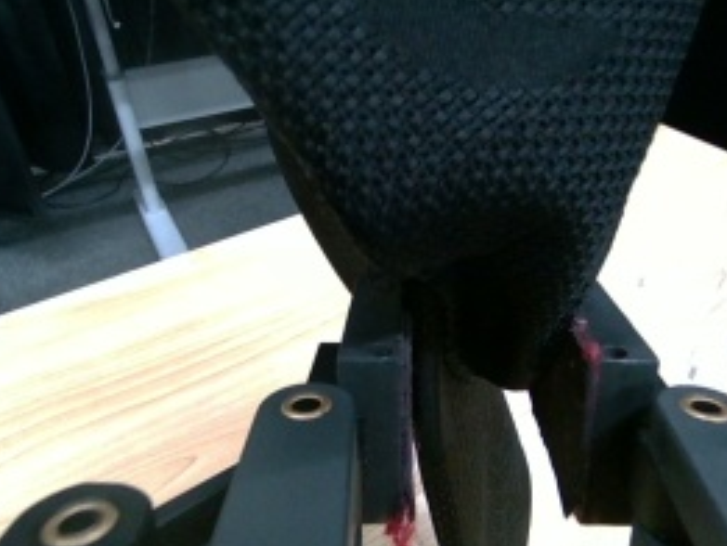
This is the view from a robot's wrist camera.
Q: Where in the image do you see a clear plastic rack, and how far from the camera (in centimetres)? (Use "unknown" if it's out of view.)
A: unknown
